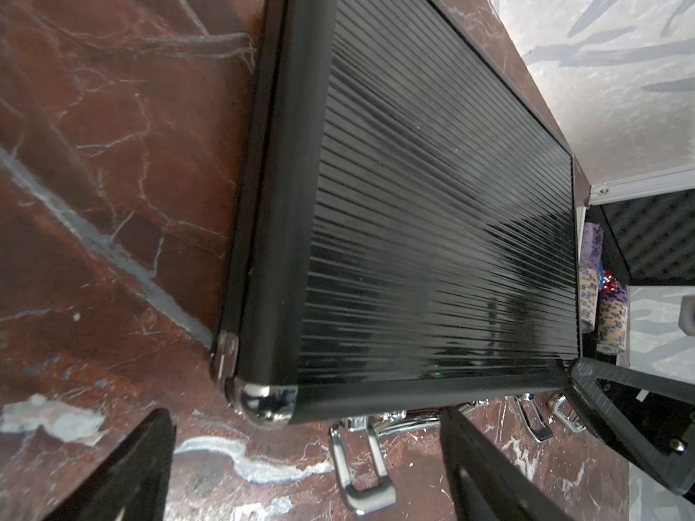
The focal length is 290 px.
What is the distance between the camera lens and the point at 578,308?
10.57 inches

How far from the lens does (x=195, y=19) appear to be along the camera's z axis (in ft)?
0.461

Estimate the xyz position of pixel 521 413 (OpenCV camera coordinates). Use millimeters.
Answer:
(182, 152, 327)

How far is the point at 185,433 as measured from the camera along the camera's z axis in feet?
0.417

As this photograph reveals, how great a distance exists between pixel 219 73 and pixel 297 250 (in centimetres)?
11.3

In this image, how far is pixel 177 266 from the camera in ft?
0.424

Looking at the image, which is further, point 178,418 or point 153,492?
point 178,418

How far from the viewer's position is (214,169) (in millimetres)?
142

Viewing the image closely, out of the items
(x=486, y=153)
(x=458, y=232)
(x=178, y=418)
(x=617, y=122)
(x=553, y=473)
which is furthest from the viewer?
(x=617, y=122)

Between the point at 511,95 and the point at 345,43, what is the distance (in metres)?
0.160

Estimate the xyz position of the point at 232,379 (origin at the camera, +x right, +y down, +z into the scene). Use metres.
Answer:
(-0.039, 0.037, 0.094)

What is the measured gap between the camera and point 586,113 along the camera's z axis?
492mm

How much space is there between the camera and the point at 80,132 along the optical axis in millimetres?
109

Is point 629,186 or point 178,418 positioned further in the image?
point 629,186

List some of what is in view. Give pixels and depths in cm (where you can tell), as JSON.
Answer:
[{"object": "flipped-out chrome latch", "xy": [362, 470], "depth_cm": 19.3}, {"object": "smaller silver case", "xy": [673, 235]}]

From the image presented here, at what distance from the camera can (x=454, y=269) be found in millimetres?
158

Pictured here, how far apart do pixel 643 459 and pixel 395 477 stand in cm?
16.5

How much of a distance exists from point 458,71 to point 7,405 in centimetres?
25.7
